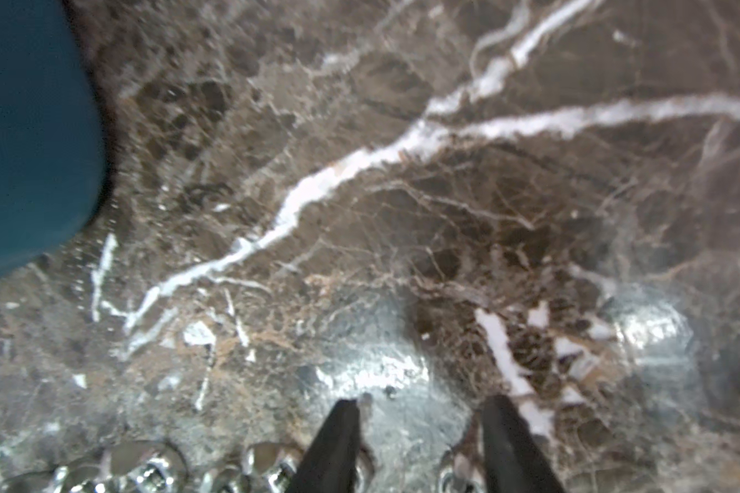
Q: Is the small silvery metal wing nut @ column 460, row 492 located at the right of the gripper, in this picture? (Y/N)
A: Y
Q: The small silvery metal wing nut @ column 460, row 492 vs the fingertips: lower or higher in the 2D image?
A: lower
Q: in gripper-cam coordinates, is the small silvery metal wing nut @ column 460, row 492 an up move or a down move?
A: down
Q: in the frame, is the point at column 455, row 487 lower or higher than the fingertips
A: lower
